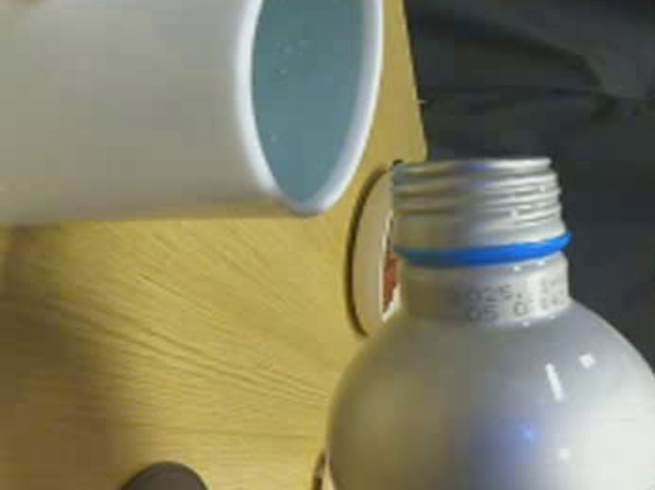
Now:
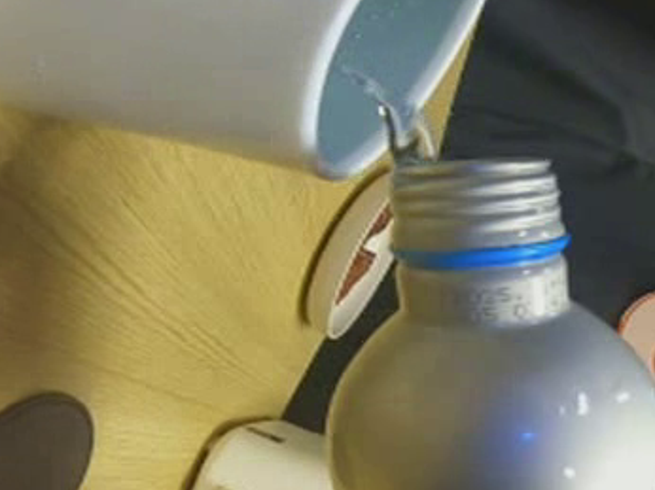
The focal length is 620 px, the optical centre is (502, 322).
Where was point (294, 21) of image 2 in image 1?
[201, 83]
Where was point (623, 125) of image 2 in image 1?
[592, 71]
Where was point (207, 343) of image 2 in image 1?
[272, 385]
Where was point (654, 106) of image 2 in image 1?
[617, 46]
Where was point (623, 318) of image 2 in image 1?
out of view
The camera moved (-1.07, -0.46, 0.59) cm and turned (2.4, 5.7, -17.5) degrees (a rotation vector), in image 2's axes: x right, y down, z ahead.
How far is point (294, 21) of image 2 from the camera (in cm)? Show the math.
In image 1: (201, 83)
Lens distortion: too large to triangulate
Estimated depth: about 6.8 cm
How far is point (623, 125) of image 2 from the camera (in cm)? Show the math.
In image 1: (592, 71)
Lens distortion: too large to triangulate
Estimated depth: about 88.9 cm
